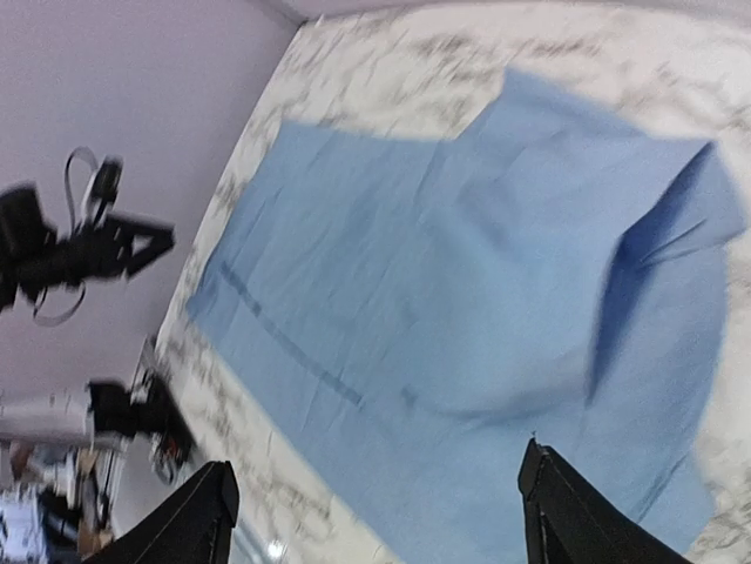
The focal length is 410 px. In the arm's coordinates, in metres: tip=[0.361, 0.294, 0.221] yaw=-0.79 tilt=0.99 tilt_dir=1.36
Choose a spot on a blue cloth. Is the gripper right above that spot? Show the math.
Blue cloth: pixel (424, 304)
Where the gripper would land: (563, 424)
Error right in the picture ≈ -0.109 m
Error up in the picture ≈ 0.108 m
Picture right, in the arm's axes = (cos(yaw), sin(yaw)) = (cos(-0.79), sin(-0.79)) = (0.704, -0.710)
Picture up, in the arm's axes = (-sin(yaw), cos(yaw)) = (0.710, 0.704)
Move = error right × picture right + error up × picture up = -0.109 × (0.704, -0.710) + 0.108 × (0.710, 0.704) = (0.000, 0.153) m
Goal = tip + move = (0.361, 0.294) + (0.000, 0.153) = (0.361, 0.447) m
Distance to move = √(0.000² + 0.153²) = 0.153 m
Lined up (within 0.02 m)? 0.153 ≥ 0.02, so no
